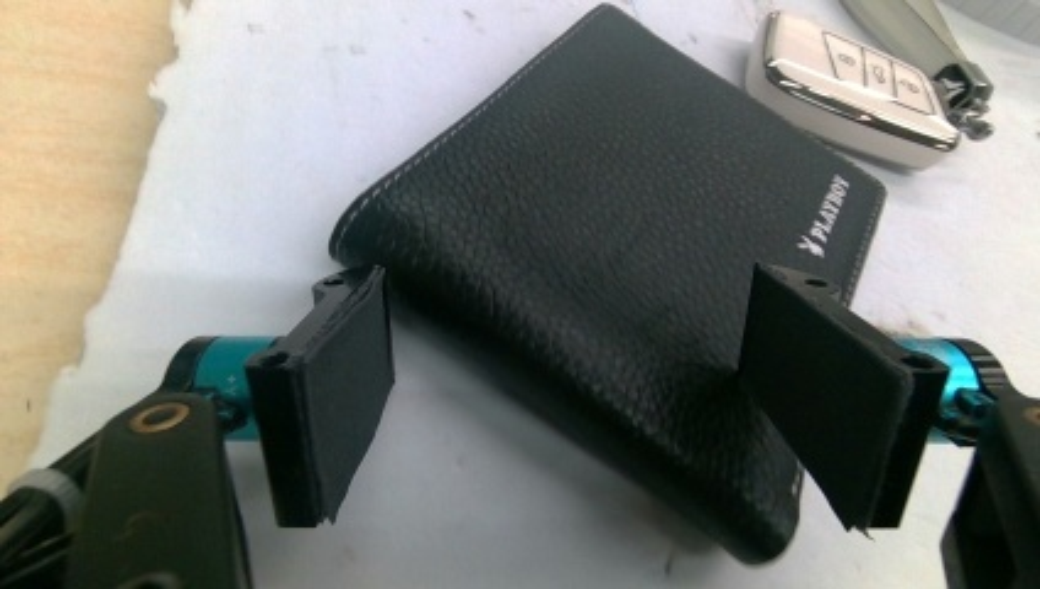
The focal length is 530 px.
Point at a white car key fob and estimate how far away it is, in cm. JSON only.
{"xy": [854, 94], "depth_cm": 16.2}
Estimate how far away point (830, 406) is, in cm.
7.3
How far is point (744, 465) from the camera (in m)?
0.10
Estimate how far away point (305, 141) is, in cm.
12.8
